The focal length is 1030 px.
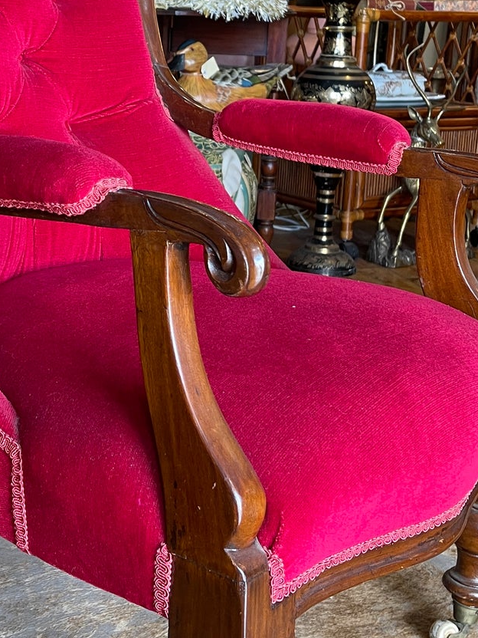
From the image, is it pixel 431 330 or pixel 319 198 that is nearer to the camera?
pixel 431 330

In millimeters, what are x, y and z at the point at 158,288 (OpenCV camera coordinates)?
(-65, -25, 836)

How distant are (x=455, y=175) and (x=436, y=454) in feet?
1.27

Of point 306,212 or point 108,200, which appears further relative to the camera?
point 306,212

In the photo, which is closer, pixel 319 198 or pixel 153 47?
pixel 153 47

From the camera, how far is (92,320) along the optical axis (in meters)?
1.09

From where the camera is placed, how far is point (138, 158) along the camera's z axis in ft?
4.53

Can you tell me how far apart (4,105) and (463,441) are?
71cm

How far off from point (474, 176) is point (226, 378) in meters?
0.43

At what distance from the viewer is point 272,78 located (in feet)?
10.1

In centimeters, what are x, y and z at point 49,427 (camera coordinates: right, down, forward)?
(-17, 10, 94)

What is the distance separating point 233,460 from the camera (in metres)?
0.83

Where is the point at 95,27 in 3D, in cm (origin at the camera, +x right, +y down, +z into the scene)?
(-20, -40, 139)

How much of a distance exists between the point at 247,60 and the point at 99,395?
2.81 meters

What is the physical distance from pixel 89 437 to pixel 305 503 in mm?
194

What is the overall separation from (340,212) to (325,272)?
0.32m

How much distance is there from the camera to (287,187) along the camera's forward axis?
3.35 m

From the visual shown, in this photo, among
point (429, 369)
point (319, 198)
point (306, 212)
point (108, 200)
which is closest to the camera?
point (108, 200)

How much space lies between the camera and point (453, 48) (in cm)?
392

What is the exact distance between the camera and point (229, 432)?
849 mm

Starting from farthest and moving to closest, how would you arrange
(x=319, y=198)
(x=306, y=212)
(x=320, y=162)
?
1. (x=306, y=212)
2. (x=319, y=198)
3. (x=320, y=162)

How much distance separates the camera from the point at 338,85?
9.02 feet

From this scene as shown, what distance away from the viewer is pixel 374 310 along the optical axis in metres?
1.12
